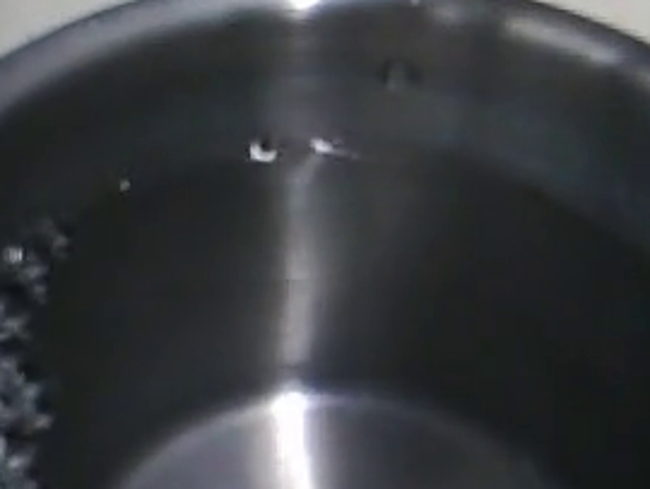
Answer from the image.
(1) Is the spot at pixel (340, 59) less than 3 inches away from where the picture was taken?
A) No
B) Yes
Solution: A) No
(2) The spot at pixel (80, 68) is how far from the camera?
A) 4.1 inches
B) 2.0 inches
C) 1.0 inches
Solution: A) 4.1 inches
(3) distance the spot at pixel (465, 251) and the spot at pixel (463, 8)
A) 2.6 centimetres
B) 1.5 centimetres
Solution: A) 2.6 centimetres
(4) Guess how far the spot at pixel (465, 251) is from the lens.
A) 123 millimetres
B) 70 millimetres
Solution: A) 123 millimetres
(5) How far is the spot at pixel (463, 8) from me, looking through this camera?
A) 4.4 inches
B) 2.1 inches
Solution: A) 4.4 inches
